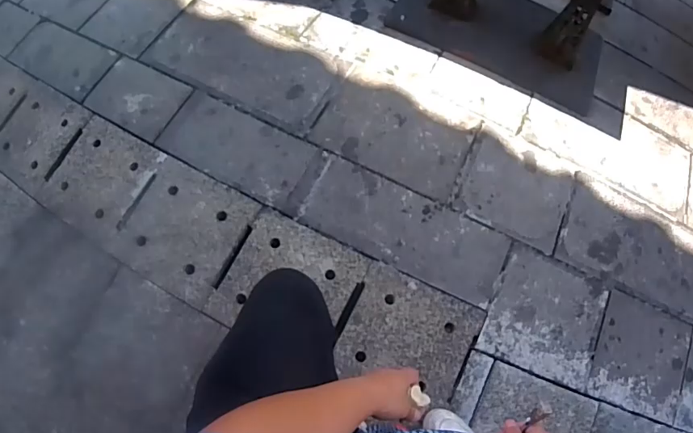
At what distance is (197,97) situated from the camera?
54.20 inches

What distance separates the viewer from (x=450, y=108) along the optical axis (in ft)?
4.708

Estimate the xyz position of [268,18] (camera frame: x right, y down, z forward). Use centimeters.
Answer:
(-27.4, -64.2, 153.2)

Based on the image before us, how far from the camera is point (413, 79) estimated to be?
147.4 centimetres

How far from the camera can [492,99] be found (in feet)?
4.870

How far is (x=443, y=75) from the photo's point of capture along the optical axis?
59.25 inches

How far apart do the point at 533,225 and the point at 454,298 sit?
1.047 ft

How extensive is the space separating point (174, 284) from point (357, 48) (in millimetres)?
894

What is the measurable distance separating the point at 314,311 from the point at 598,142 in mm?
1210

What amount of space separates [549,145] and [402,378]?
3.410 ft

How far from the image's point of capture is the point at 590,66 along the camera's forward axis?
5.220 feet

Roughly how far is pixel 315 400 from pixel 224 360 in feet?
0.584

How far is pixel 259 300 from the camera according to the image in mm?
685

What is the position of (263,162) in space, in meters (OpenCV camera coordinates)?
(-0.224, -0.142, 1.309)

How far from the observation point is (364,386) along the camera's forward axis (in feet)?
1.880

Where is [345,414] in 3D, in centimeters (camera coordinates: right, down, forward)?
(-0.7, 22.0, 52.5)

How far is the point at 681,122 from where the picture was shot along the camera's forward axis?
62.22 inches
